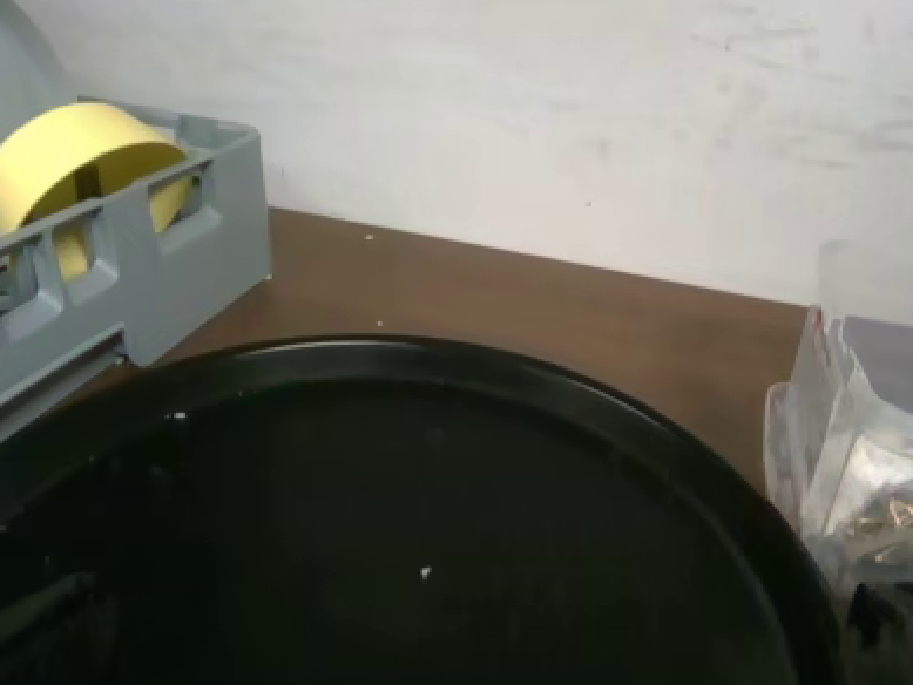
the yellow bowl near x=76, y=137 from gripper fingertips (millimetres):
400
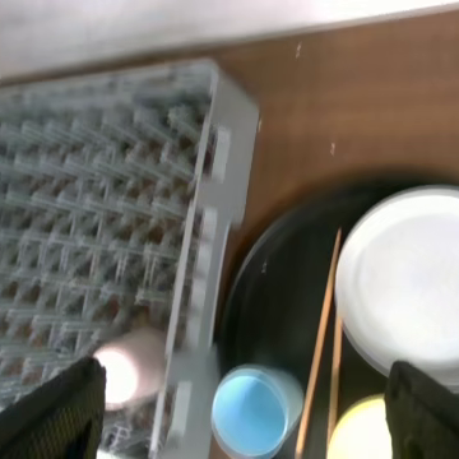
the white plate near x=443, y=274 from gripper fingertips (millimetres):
371
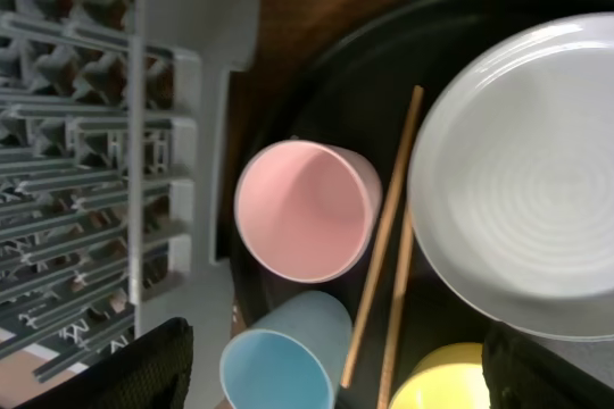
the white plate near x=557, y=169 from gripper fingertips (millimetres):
198
